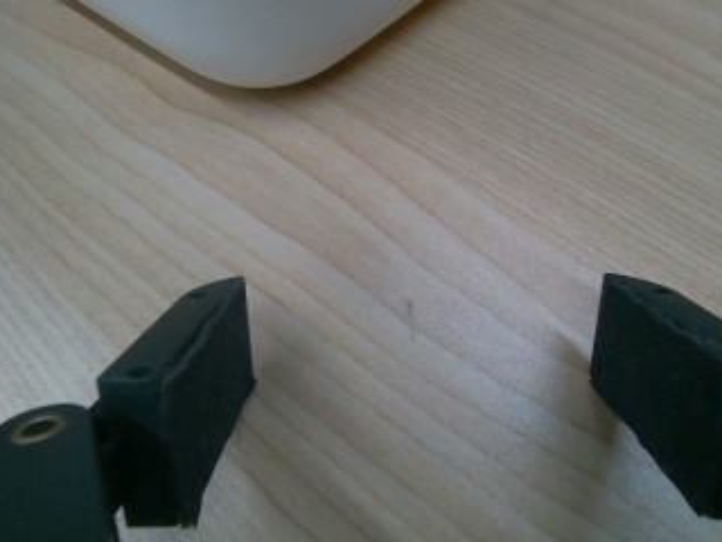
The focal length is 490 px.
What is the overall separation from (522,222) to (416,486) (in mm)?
68

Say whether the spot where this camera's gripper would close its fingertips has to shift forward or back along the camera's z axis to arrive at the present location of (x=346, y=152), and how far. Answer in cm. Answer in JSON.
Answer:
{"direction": "forward", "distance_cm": 2.4}

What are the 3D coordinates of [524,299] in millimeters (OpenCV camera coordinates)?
(38, 7, 113)

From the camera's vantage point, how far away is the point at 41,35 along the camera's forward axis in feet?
0.541

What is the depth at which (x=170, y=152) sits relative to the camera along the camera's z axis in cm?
13.7

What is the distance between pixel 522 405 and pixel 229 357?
6.0cm

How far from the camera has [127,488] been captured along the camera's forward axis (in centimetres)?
6.2

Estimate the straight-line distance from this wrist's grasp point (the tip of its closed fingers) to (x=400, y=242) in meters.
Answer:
0.017

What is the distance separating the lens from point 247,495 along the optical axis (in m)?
0.095

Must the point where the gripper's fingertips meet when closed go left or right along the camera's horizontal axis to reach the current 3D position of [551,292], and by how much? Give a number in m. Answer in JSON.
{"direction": "right", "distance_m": 0.031}

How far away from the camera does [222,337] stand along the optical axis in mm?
77

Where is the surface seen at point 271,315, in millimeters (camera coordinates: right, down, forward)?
(-20, 10, 113)

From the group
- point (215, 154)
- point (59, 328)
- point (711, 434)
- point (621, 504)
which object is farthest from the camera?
point (215, 154)

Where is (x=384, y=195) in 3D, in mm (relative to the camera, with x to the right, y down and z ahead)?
(6, -20, 128)

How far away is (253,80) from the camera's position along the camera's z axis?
13.8 cm

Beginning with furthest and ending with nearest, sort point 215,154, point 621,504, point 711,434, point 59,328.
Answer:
point 215,154, point 59,328, point 621,504, point 711,434

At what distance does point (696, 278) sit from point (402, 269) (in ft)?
0.231

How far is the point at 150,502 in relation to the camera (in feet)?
0.210

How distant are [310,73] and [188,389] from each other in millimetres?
104

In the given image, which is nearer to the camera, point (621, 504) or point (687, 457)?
point (687, 457)

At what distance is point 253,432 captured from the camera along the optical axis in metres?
0.100

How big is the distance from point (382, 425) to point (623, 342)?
0.048 m

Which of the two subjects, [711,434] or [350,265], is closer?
[711,434]

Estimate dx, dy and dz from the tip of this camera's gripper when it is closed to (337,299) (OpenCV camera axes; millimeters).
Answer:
(-19, 0, 2)

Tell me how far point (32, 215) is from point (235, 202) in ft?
0.171

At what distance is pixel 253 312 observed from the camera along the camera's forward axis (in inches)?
4.47
